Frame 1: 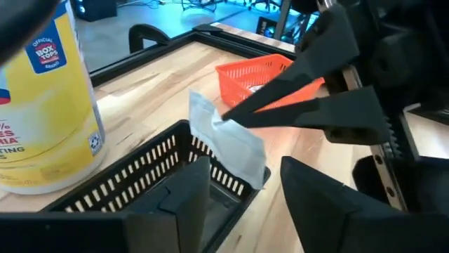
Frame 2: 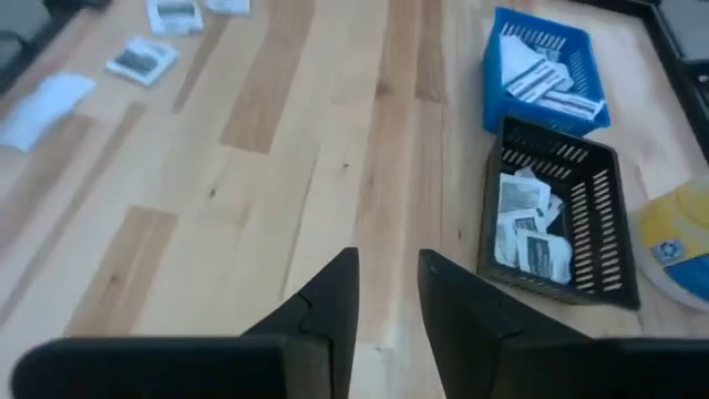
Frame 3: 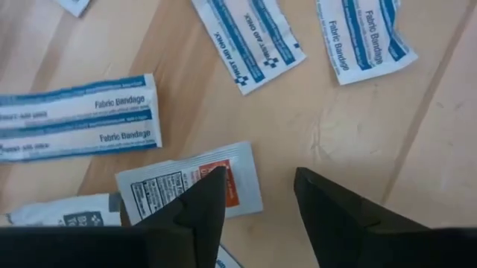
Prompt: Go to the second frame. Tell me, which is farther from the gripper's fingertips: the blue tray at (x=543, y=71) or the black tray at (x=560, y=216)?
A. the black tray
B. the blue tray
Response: B. the blue tray

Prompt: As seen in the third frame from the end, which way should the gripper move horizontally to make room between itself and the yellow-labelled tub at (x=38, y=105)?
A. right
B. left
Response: A. right

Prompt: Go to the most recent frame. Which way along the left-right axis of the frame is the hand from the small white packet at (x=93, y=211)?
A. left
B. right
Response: B. right

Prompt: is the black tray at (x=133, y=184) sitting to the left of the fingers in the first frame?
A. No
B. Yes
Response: B. Yes

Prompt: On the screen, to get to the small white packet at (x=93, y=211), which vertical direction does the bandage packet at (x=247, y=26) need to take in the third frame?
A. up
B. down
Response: B. down

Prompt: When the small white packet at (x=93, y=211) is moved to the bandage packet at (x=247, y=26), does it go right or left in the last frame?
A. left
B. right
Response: B. right

